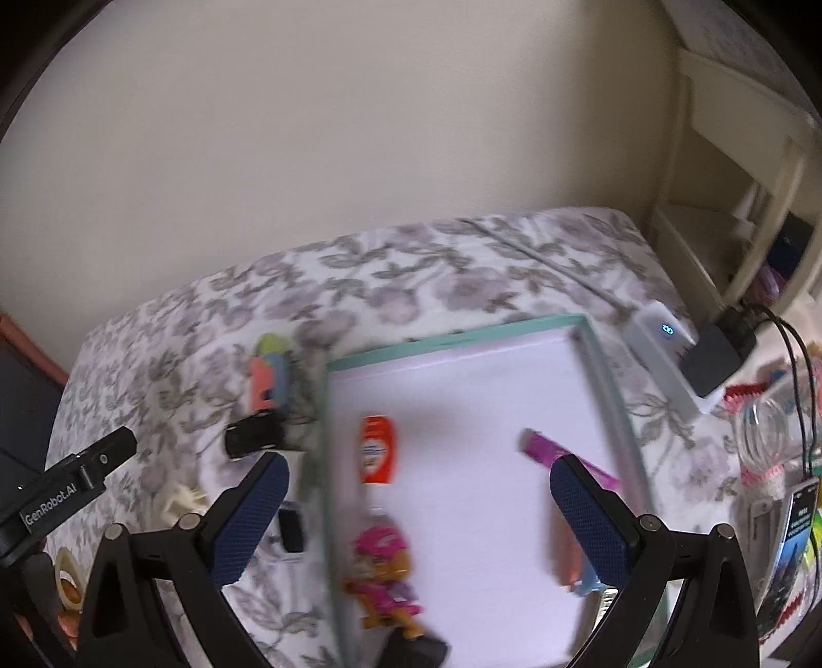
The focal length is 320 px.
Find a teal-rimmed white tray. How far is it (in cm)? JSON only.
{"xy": [606, 370], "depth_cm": 22.0}
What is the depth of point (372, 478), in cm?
21.8
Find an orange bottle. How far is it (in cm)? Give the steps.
Location: (377, 449)
Endpoints: (360, 465), (394, 465)
Size in the image = 394 − 360 = 34 px
True size ≈ 2.5 cm
Depth = focal length × true size ÷ size in the image = 320 × 2.5 ÷ 34 = 23.5 cm
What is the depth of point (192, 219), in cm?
37.1
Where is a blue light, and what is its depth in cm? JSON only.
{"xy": [668, 329], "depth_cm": 22.0}
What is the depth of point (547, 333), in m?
0.261
